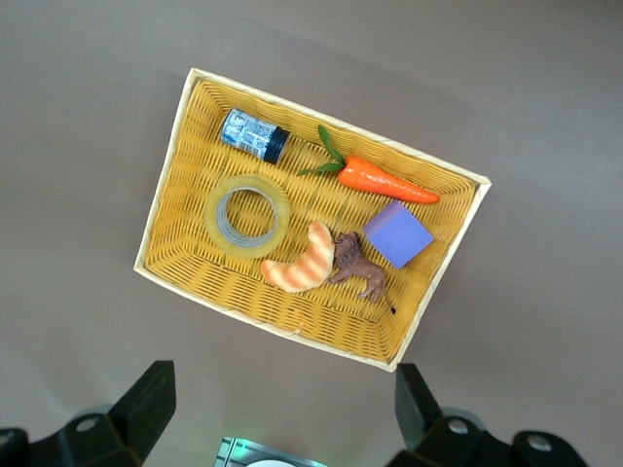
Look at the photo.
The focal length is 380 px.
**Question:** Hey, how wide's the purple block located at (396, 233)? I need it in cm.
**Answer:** about 7.3 cm

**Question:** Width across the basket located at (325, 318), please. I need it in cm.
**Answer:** about 37.5 cm

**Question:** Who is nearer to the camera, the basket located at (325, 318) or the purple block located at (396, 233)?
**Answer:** the purple block

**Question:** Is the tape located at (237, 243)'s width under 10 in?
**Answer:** yes

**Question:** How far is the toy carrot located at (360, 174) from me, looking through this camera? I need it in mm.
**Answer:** about 489 mm

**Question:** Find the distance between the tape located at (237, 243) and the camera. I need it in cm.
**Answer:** about 51.0 cm

